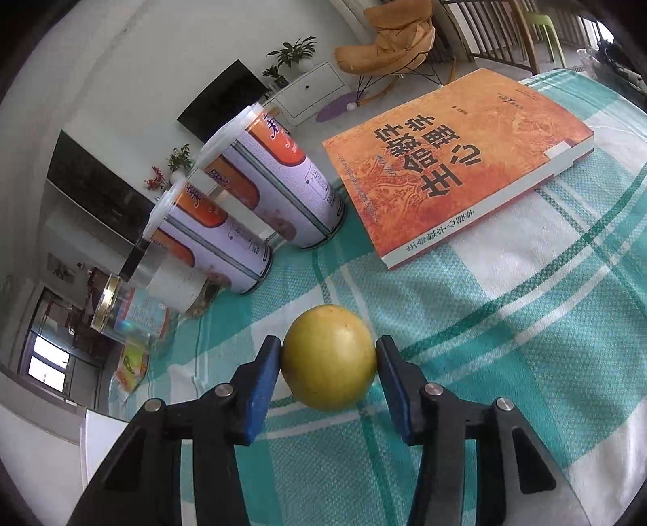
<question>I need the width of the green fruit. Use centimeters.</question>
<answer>4.2 centimeters</answer>
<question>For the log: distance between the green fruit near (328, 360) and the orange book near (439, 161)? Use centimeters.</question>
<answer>14.1 centimeters</answer>
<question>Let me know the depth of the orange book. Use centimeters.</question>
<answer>14.1 centimeters</answer>
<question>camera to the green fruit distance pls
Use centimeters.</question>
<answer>9.3 centimeters</answer>
